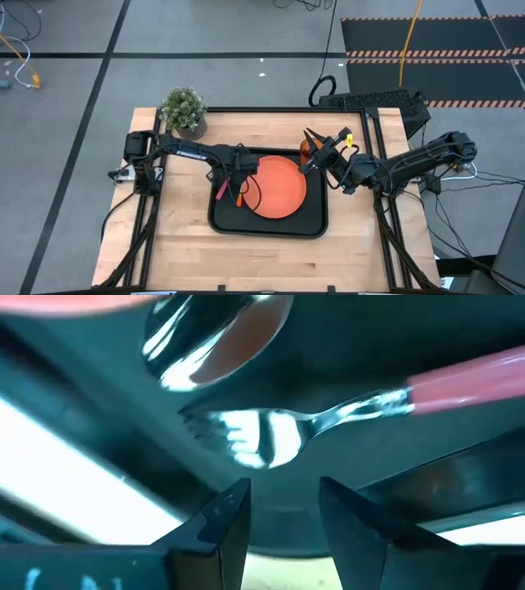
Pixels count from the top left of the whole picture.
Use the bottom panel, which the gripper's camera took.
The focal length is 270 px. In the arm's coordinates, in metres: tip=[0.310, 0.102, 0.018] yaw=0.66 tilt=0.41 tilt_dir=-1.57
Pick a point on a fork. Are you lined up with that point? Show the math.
Fork: at (329, 418)
Where the gripper would land: (299, 451)
Gap right in the image ~ 0.011 m
Gap up in the image ~ 0.021 m
Image right, in the arm's axes = (cos(yaw), sin(yaw)) = (cos(0.66), sin(0.66)) = (0.790, 0.613)
Image up, in the arm's axes = (-sin(yaw), cos(yaw)) = (-0.613, 0.790)
Move = gap right * image right + gap up * image up = 0.011 * (0.790, 0.613) + 0.021 * (-0.613, 0.790) = (-0.004, 0.023) m
Target = tip + move = (0.310, 0.102) + (-0.004, 0.023) = (0.306, 0.125) m
Length of the move = sqrt((-0.004)**2 + 0.023**2) = 0.023 m
Lined up (within 0.02 m)? 0.023 >= 0.02, so no
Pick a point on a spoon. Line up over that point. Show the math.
Spoon: at (215, 340)
Where the gripper would land: (299, 451)
Gap right in the image ~ -0.038 m
Gap up in the image ~ 0.050 m
Image right, in the arm's axes = (cos(yaw), sin(yaw)) = (cos(0.66), sin(0.66)) = (0.790, 0.613)
Image up, in the arm's axes = (-sin(yaw), cos(yaw)) = (-0.613, 0.790)
Move = gap right * image right + gap up * image up = -0.038 * (0.790, 0.613) + 0.050 * (-0.613, 0.790) = (-0.061, 0.016) m
Target = tip + move = (0.310, 0.102) + (-0.061, 0.016) = (0.249, 0.118) m
Length of the move = sqrt((-0.061)**2 + 0.016**2) = 0.063 m
Already lined up (within 0.02 m)? 0.063 >= 0.02, so no
